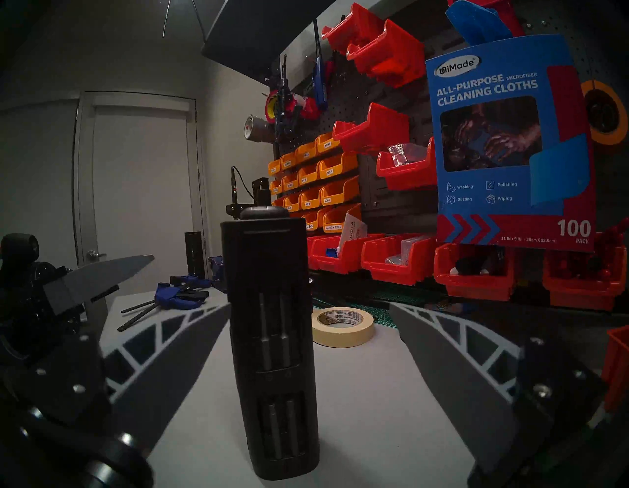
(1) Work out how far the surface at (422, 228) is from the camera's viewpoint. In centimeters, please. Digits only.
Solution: 54.2
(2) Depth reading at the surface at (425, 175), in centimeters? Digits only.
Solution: 36.3
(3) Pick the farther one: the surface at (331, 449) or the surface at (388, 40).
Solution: surface at (388, 40)
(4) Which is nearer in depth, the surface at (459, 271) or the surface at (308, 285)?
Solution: surface at (308, 285)
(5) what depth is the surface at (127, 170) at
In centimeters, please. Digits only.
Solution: 190.5
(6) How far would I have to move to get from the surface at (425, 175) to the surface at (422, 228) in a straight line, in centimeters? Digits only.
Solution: 20.8
